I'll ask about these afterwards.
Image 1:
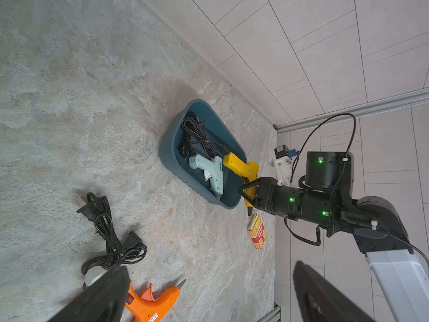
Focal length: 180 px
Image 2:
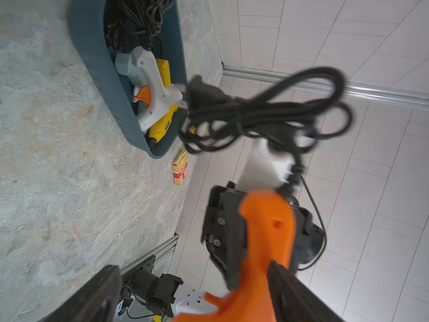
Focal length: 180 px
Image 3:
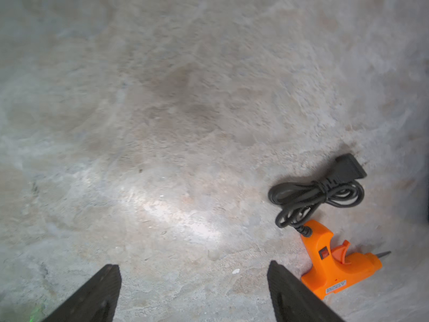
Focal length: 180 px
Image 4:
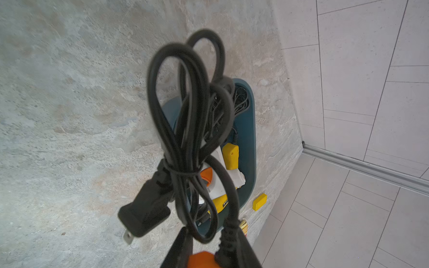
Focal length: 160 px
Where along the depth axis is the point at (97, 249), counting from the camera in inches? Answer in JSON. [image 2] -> {"answer_in": 12.7}
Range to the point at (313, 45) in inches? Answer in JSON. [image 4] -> {"answer_in": 14.6}
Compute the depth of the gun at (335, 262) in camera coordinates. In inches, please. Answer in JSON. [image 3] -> {"answer_in": 8.8}
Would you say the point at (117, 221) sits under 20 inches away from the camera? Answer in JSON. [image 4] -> {"answer": true}
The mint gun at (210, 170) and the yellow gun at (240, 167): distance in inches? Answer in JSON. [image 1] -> {"answer_in": 3.0}
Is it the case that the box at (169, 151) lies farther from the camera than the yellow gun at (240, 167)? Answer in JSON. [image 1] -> {"answer": false}
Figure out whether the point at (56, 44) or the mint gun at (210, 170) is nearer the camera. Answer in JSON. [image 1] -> {"answer": "point at (56, 44)"}
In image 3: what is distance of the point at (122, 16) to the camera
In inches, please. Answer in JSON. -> {"answer_in": 4.5}
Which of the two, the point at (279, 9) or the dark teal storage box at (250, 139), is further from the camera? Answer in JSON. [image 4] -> {"answer": "point at (279, 9)"}
